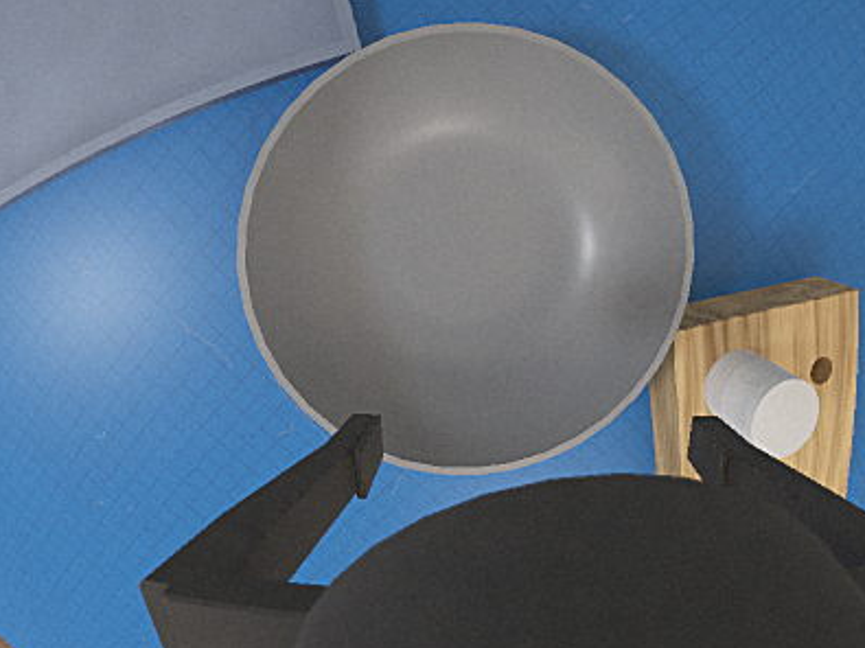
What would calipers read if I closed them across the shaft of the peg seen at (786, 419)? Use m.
0.031
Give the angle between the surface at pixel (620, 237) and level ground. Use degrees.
45
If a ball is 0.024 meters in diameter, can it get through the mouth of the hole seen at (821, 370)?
no
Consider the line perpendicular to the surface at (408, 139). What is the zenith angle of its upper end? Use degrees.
31
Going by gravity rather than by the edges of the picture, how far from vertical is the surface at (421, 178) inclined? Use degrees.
87
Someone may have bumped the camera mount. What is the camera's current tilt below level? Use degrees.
76
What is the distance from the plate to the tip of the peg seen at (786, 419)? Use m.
0.037
